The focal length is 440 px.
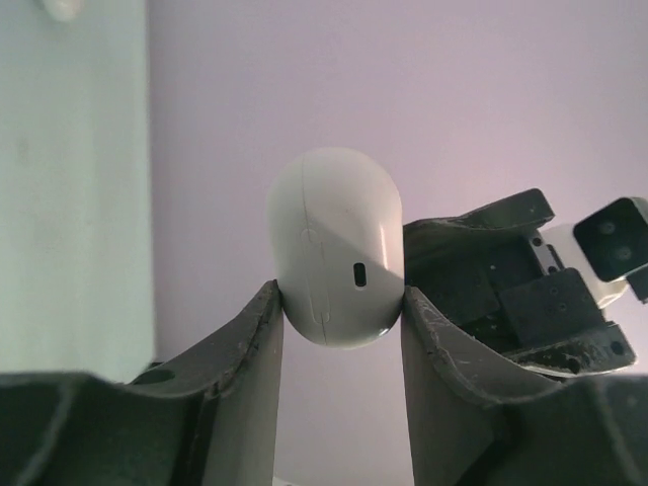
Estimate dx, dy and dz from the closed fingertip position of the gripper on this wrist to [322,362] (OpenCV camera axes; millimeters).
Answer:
(-9, 182, 578)

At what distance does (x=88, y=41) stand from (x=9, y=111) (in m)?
0.167

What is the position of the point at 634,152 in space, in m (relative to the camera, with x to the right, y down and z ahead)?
(0.575, -0.168, 0.762)

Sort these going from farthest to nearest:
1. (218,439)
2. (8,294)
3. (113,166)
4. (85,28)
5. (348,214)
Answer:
(113,166), (85,28), (8,294), (348,214), (218,439)

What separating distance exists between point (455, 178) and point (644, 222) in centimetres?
50.9

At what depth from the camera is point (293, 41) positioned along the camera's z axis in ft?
2.289

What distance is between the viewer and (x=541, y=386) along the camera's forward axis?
0.070 meters

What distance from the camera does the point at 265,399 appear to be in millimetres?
113

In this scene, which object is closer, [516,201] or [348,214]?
[348,214]

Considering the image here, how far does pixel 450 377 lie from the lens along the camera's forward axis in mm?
78

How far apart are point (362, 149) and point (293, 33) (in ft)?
0.698

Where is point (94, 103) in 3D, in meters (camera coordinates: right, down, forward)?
(-0.236, -0.144, 0.463)

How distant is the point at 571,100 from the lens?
0.744 metres

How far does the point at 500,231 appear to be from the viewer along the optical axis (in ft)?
0.780

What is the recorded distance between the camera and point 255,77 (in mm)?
697

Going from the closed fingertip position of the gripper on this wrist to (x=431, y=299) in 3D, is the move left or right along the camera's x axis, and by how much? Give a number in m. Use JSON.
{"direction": "right", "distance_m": 0.055}

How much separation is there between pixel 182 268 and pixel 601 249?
1.983 feet

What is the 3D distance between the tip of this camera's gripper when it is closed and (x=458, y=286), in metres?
0.117

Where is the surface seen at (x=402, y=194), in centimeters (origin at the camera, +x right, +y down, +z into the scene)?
(13.4, -8.1, 73.2)

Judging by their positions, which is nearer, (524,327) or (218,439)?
(218,439)

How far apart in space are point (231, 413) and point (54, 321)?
1.194 feet

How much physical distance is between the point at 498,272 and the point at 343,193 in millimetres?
166

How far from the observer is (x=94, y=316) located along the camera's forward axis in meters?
0.459

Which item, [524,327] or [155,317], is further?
[155,317]

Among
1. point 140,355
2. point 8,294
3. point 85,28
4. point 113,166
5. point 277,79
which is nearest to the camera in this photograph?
point 8,294

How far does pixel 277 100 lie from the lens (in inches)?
27.67

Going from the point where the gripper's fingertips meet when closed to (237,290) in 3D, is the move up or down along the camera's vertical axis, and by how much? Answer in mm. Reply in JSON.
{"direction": "down", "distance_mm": 59}
